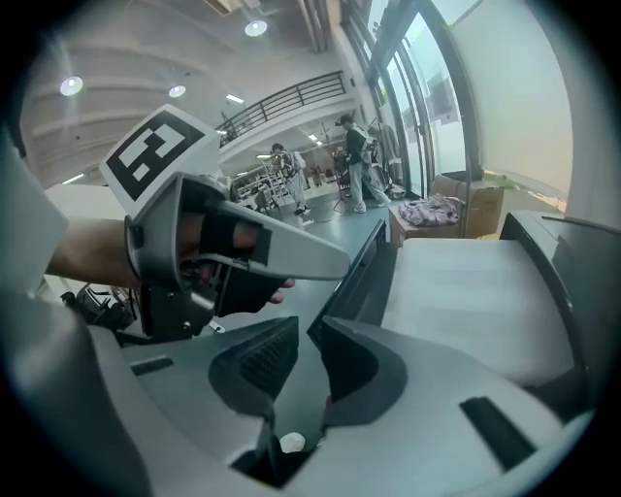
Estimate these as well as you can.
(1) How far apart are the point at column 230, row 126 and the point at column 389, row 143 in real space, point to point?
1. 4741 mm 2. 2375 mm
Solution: 1
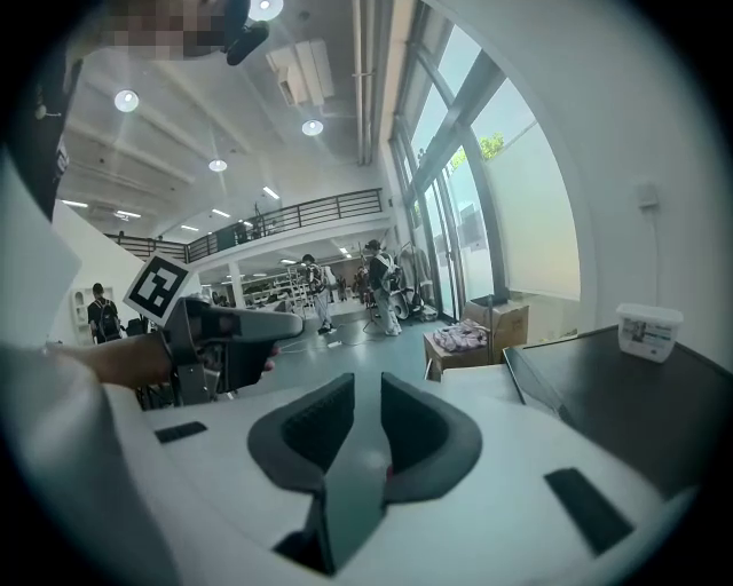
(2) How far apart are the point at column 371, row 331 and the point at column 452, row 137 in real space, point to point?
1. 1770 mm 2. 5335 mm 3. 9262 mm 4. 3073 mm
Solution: 4
